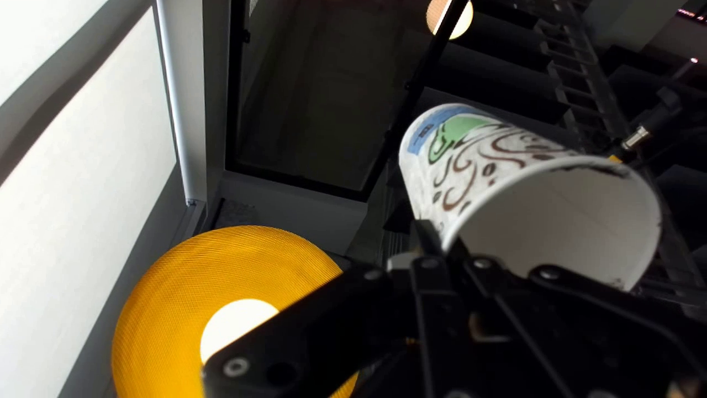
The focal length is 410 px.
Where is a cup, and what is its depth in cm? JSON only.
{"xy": [519, 198], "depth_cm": 21.0}
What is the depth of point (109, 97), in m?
0.83
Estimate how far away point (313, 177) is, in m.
1.78
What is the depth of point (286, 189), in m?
1.77
